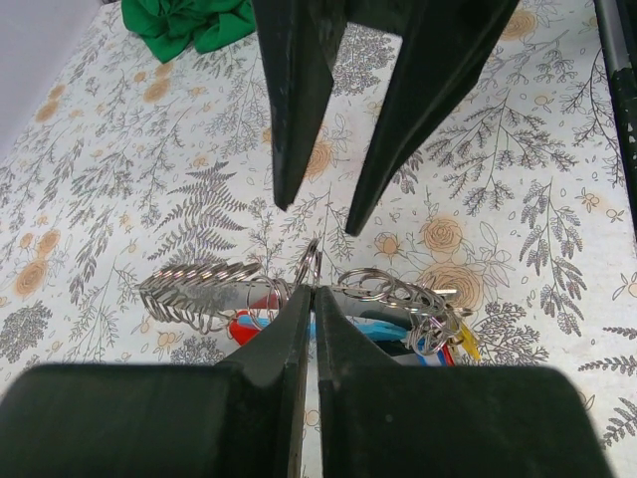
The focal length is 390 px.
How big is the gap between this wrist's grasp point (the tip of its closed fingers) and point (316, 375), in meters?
0.034

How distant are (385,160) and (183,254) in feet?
0.883

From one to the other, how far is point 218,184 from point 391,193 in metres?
0.168

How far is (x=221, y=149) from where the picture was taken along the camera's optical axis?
392mm

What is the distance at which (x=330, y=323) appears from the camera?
0.104 metres

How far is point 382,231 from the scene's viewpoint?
291 millimetres

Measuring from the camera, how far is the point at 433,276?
0.863ft

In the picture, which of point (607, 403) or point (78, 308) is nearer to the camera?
point (607, 403)

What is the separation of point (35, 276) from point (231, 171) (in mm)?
234

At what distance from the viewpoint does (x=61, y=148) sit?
1.623 ft

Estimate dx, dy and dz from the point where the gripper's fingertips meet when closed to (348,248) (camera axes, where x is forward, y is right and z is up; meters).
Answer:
(0.145, 0.025, 0.015)

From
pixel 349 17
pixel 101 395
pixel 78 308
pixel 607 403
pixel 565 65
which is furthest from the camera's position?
pixel 78 308

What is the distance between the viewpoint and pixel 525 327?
0.231 m

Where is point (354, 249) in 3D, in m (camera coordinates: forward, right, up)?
(0.292, 0.025, -0.004)

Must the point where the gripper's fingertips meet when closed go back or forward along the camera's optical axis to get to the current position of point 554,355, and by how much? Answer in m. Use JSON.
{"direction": "forward", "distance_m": 0.070}

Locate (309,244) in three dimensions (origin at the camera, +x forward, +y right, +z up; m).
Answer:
(0.306, -0.009, 0.000)

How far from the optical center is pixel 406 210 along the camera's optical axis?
29.3cm

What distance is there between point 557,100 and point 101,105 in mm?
529

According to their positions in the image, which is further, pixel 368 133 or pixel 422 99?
pixel 368 133

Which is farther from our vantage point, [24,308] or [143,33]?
[143,33]

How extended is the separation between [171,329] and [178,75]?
334 millimetres

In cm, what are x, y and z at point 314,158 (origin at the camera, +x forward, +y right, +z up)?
(34.6, -0.6, 7.6)

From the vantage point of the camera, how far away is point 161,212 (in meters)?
0.377

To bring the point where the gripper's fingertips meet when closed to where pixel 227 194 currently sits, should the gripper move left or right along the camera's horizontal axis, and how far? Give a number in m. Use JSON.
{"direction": "left", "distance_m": 0.083}

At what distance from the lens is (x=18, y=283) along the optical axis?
15.70 inches

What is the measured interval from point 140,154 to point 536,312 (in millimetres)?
413

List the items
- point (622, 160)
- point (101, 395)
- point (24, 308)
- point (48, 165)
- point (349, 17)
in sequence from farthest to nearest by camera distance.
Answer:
point (48, 165) → point (24, 308) → point (622, 160) → point (349, 17) → point (101, 395)
